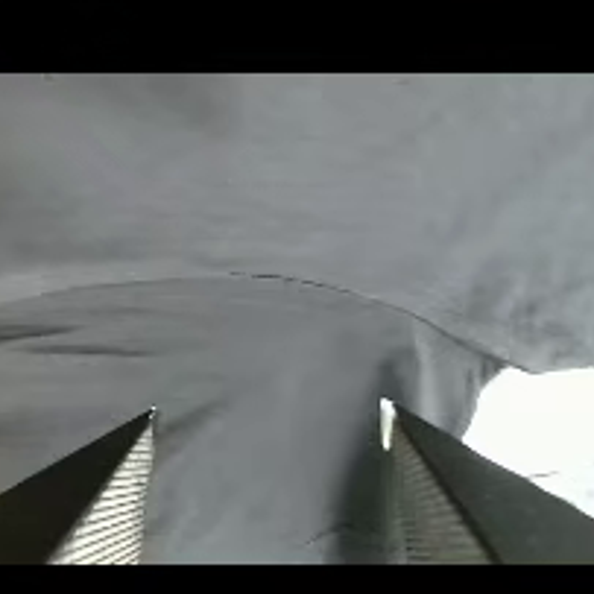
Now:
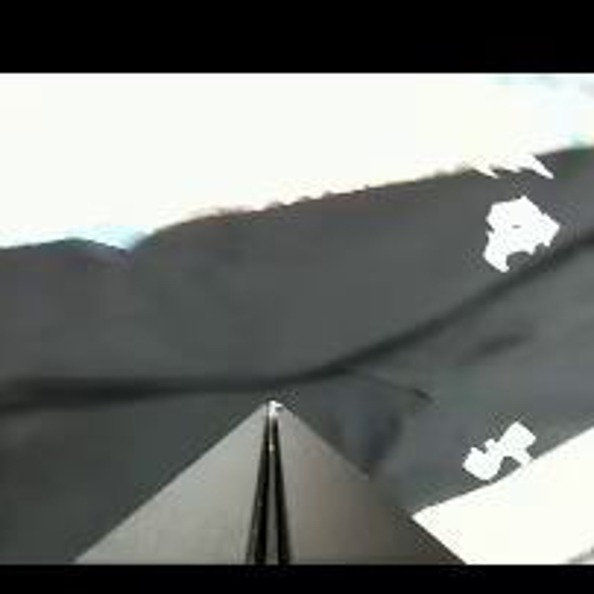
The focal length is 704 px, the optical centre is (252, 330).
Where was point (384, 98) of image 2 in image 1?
out of view
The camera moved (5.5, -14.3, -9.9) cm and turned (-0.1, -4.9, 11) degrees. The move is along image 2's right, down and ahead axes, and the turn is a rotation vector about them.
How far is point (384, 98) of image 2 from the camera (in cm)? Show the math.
Match in image 1: out of view, so can't triangulate
Depth by eye ≈ 28.3 cm
